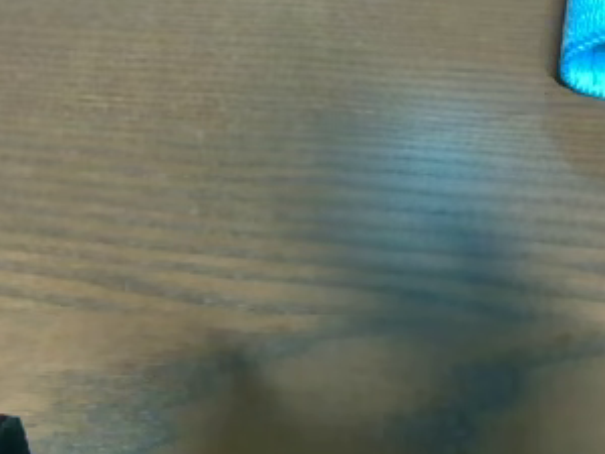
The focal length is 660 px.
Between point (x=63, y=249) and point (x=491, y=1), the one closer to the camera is point (x=63, y=249).
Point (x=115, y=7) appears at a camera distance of 252 millimetres.
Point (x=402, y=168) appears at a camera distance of 221 millimetres.
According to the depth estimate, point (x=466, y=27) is 250 millimetres from the camera.
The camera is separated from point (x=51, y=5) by 252 millimetres.
